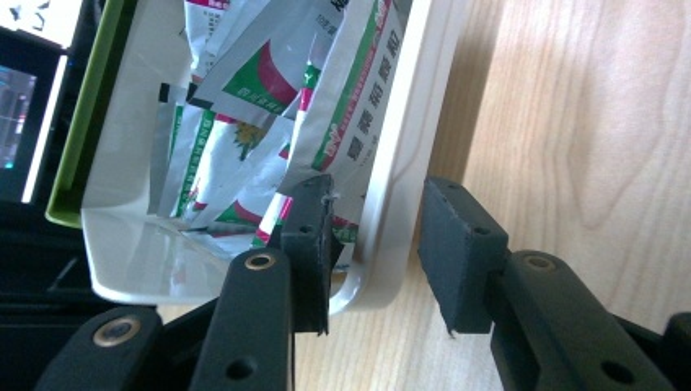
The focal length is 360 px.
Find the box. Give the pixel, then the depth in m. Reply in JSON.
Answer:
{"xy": [391, 202], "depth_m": 0.086}

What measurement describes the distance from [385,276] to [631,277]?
6.9 centimetres

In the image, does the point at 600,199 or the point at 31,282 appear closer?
the point at 600,199

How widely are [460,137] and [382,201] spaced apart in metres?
0.081

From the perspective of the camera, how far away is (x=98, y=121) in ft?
0.575

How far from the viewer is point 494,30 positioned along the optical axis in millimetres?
147

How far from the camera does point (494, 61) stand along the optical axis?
0.472 ft

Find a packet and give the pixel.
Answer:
(343,114)

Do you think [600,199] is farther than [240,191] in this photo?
No

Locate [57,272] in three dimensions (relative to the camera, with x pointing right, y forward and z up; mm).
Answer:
(-1067, 1300, -286)

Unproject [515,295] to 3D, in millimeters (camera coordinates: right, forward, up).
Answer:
(31, 65, -18)

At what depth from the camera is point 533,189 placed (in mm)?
121

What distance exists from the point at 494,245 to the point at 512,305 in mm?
12

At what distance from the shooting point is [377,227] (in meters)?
0.084

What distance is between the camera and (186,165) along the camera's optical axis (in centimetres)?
18.5

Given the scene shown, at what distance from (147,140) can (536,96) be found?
0.189 m

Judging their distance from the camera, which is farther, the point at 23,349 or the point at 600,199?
the point at 23,349

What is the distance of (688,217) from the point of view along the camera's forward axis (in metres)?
0.090

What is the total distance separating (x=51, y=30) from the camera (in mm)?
1299
